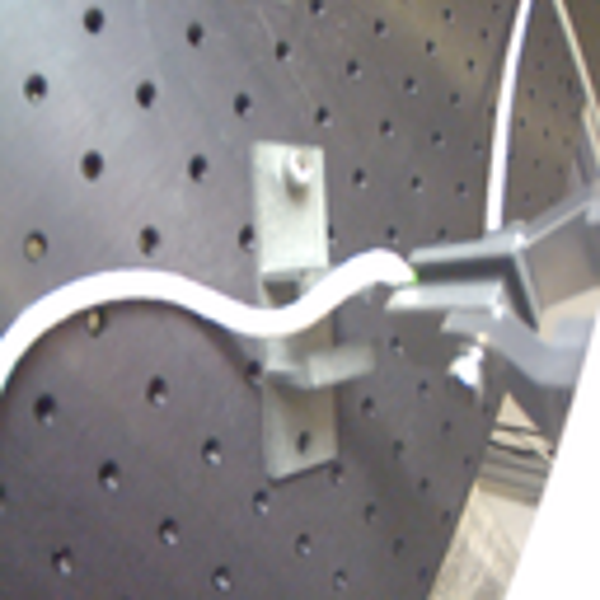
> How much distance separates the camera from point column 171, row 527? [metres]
Seen from the camera, point column 171, row 527 lies at a depth of 0.150 metres.
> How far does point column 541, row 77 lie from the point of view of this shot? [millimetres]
From where the picture was taken, point column 541, row 77 is about 289 millimetres away.
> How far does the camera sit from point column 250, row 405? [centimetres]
Point column 250, row 405 is at a depth of 16.3 centimetres.
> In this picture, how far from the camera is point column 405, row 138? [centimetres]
From where the picture was taken, point column 405, row 138 is about 20.7 centimetres away.
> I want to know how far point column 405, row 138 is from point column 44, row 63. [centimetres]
Between point column 405, row 138 and point column 44, row 63, the distance is 14.6 centimetres.
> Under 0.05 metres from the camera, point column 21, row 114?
No
